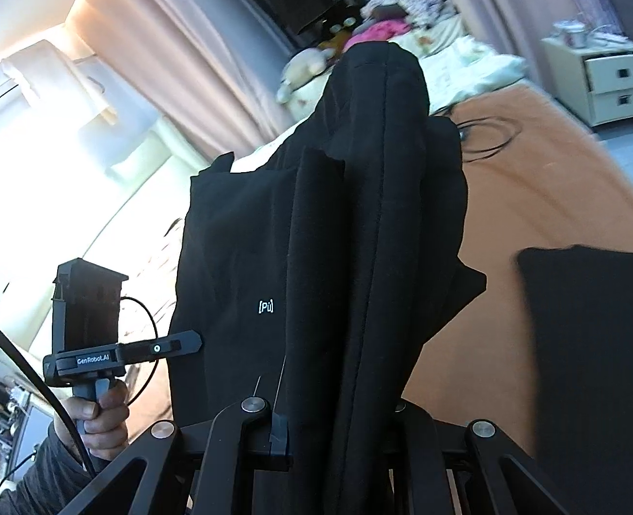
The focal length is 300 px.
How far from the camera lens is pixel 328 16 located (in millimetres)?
1417

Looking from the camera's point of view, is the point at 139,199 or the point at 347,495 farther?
the point at 139,199

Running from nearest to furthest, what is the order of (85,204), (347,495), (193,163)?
(347,495)
(85,204)
(193,163)

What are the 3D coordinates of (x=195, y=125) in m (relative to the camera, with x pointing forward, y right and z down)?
(1.663, -0.766, -0.843)

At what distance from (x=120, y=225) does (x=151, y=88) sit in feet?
2.92

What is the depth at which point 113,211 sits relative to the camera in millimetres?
1423

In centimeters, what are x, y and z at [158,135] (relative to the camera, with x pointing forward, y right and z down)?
(167.0, -104.1, -81.4)

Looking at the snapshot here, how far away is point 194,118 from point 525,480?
2.00 meters

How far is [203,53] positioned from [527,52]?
1.56 meters

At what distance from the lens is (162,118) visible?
163.1cm

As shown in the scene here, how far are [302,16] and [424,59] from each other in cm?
78.2

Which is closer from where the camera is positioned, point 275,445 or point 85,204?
point 275,445

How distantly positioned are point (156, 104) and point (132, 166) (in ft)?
1.47

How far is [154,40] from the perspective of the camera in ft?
3.95

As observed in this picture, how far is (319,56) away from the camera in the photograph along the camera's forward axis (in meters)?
1.35

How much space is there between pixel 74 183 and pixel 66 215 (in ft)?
0.63

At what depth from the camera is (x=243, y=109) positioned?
1.52 meters

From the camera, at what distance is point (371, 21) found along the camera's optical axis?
4.151ft

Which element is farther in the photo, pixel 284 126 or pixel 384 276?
pixel 284 126

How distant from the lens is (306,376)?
0.07 m

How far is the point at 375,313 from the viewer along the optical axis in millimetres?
71

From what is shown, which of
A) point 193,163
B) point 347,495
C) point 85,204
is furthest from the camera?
point 193,163

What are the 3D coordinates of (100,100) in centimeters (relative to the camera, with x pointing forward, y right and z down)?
(130.6, -133.0, -98.7)
